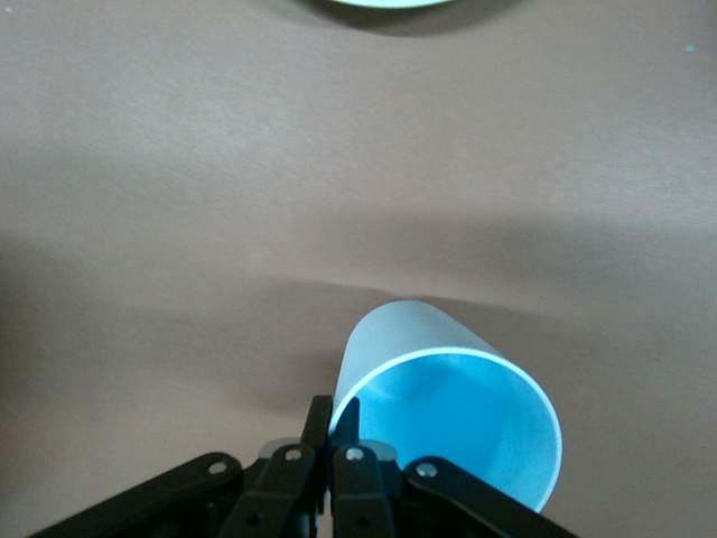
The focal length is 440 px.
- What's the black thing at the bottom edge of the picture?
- a robot gripper
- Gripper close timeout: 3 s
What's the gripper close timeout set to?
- The gripper close timeout is set to 3 s.
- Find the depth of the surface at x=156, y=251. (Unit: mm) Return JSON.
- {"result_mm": 232}
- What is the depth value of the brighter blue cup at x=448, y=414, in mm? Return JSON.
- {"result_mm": 196}
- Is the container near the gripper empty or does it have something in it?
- It looks empty.
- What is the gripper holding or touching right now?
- the rim of a blue cup
